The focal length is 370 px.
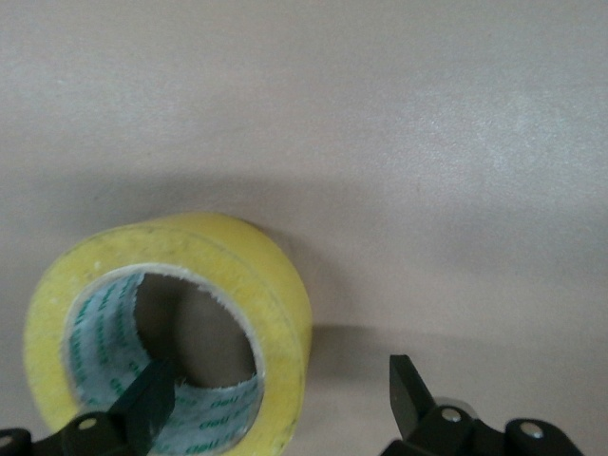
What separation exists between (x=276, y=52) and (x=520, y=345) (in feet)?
0.548

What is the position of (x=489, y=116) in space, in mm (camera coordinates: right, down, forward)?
(76, -47, 152)

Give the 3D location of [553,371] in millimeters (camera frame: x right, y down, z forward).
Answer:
(112, 64, 165)

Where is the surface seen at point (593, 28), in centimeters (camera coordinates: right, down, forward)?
(11.4, -8.0, 14.5)

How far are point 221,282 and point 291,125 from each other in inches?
2.95

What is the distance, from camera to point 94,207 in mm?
168

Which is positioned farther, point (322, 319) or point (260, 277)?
point (322, 319)

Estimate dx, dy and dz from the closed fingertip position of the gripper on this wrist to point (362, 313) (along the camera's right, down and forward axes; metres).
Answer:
(0.036, -0.021, 0.003)

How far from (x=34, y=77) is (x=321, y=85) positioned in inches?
4.96

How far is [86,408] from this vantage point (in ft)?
0.454

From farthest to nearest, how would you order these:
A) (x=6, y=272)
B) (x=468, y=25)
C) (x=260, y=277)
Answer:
(x=6, y=272)
(x=468, y=25)
(x=260, y=277)

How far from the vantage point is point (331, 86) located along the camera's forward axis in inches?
6.08

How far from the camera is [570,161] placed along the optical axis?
152mm

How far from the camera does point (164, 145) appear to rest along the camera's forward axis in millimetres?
162

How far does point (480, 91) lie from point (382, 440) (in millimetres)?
164

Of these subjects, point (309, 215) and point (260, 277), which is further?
point (309, 215)

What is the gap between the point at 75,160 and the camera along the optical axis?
6.49 inches

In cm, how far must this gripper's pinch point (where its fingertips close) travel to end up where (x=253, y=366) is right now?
2.0

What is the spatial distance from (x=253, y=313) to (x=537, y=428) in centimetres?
8.5

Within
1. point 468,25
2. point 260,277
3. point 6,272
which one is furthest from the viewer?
point 6,272

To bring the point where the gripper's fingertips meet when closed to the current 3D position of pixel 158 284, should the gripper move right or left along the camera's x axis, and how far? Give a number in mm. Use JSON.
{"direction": "left", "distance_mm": 60}

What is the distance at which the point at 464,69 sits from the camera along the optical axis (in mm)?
150

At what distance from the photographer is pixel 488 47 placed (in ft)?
0.486

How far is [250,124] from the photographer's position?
159 mm

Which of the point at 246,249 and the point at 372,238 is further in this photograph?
the point at 372,238

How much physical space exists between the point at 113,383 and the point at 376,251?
0.125m

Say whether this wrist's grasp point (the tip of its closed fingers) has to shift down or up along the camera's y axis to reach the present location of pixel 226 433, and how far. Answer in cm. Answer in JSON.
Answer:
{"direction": "down", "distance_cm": 2.2}
